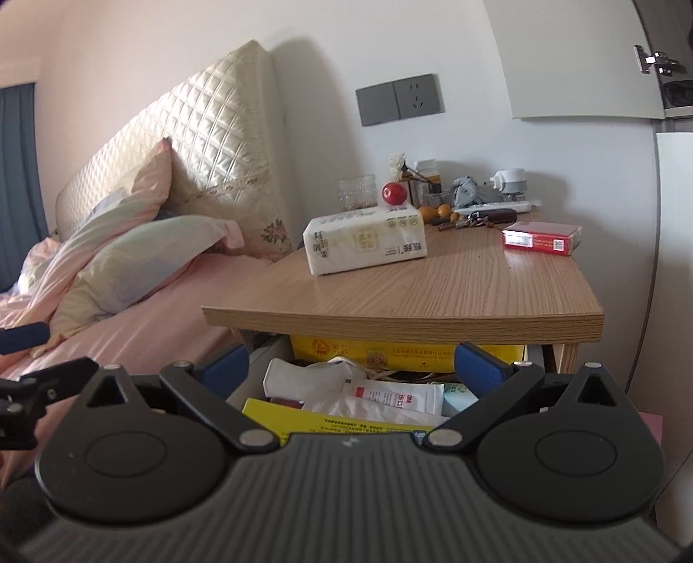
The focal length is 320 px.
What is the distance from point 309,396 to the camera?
0.992ft

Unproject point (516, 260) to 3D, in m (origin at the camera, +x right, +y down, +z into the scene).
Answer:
(0.167, -0.006, 0.294)

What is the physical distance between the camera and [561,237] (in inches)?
10.88

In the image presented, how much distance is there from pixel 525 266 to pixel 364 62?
1.785ft

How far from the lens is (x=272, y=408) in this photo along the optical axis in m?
0.240

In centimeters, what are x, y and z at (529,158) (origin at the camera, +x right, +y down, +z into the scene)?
(34.2, -20.8, 52.4)

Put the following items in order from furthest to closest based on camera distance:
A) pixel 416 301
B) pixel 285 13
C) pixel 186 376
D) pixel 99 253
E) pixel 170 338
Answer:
1. pixel 285 13
2. pixel 99 253
3. pixel 170 338
4. pixel 416 301
5. pixel 186 376

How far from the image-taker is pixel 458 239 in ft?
1.332

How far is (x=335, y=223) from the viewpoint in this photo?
35.2cm

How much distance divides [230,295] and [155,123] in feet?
2.269

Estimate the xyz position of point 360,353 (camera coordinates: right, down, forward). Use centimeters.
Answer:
(1.1, 9.7, 35.2)

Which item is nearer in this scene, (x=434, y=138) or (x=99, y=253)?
(x=99, y=253)

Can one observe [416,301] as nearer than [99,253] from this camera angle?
Yes

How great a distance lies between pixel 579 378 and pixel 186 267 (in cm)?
60.3

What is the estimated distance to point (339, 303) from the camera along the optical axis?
285mm

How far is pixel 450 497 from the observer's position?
40mm

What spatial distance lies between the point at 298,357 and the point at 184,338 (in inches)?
7.09

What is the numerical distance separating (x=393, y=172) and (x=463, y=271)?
321 millimetres

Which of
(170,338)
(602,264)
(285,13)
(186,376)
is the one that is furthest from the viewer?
(285,13)

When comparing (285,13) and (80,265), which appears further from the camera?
(285,13)

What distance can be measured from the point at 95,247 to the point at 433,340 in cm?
60.7

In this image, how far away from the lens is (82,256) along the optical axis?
44.0cm

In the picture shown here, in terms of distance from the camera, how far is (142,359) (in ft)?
1.162
